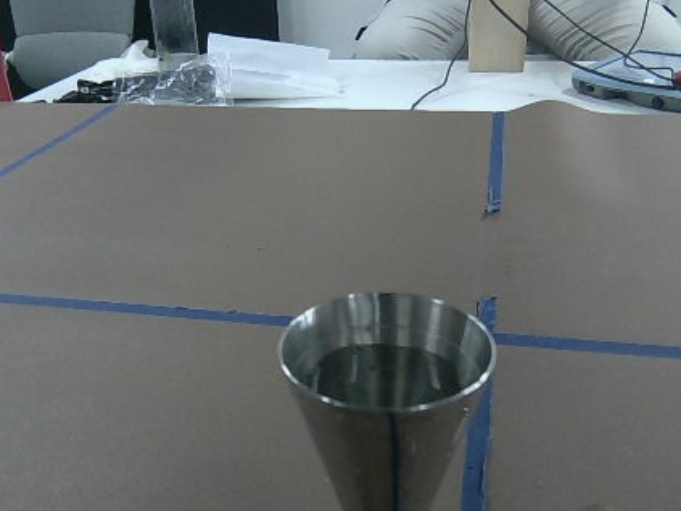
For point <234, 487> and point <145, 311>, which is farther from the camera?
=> point <145, 311>
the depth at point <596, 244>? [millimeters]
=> 468
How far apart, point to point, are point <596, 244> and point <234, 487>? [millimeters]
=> 286
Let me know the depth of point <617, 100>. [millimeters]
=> 1109
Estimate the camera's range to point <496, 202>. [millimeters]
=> 529
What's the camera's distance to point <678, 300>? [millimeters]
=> 403
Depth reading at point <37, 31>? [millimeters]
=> 2455
